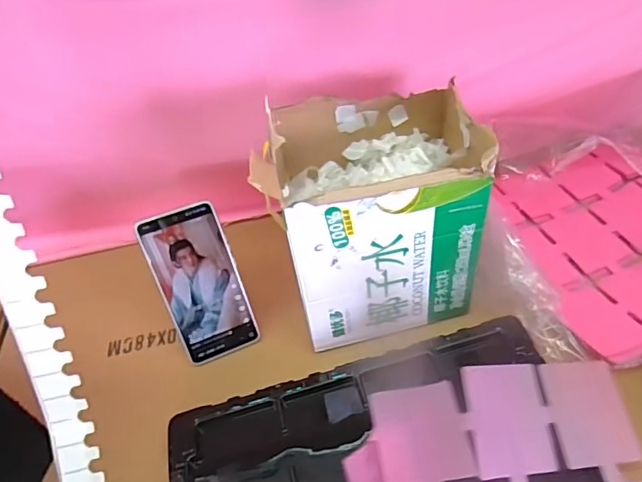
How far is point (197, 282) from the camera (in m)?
0.517
